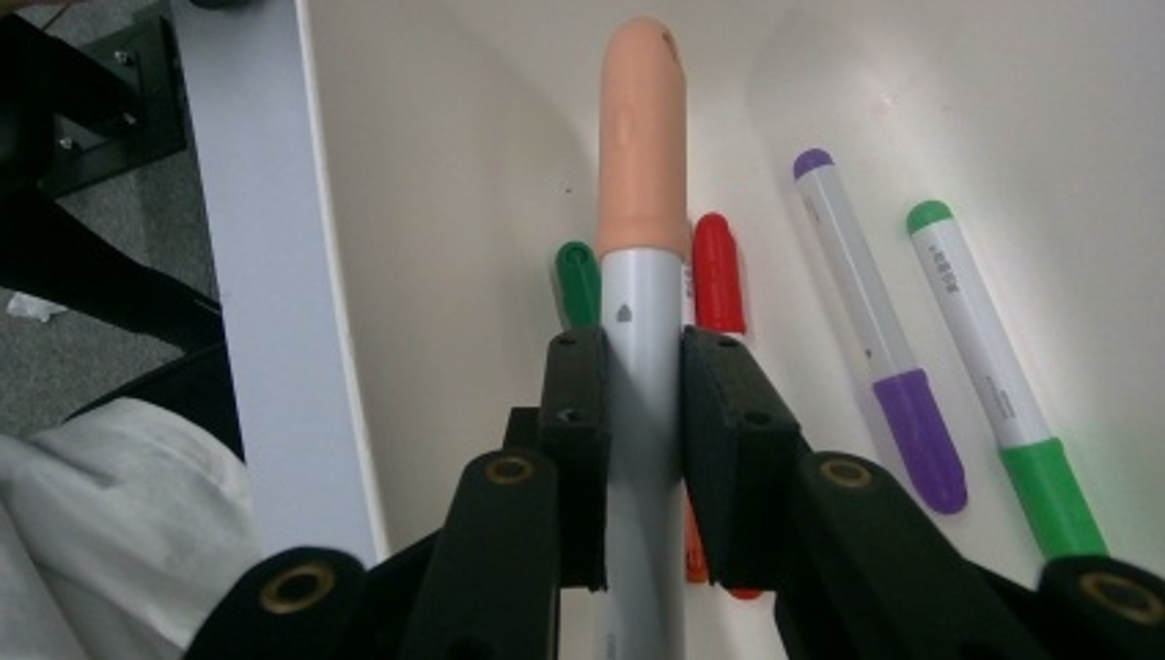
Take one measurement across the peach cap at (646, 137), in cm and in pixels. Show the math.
True span ≈ 1.5 cm
Opposite edges: (600, 137), (685, 137)
Apparent span = 685 - 600 = 85 px
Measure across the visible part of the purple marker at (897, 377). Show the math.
True span ≈ 13.3 cm
Opposite edges: (807, 151), (950, 509)
Apparent span = √((950 - 807)² + (509 - 151)²) = 386 px
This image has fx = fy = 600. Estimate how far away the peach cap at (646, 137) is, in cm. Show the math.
Distance = focal length × true span / apparent span = 600 × 1.5 / 85 = 10.6 cm
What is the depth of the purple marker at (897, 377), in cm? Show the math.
Distance = focal length × true span / apparent span = 600 × 13.3 / 386 = 20.7 cm
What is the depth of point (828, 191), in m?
0.217
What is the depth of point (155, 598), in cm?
32.0
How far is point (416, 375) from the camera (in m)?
0.112
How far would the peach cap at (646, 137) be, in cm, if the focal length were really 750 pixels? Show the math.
Distance = focal length × true span / apparent span = 750 × 1.5 / 85 = 13.2 cm
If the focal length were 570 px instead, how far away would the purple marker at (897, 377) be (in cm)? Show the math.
Distance = focal length × true span / apparent span = 570 × 13.3 / 386 = 19.6 cm
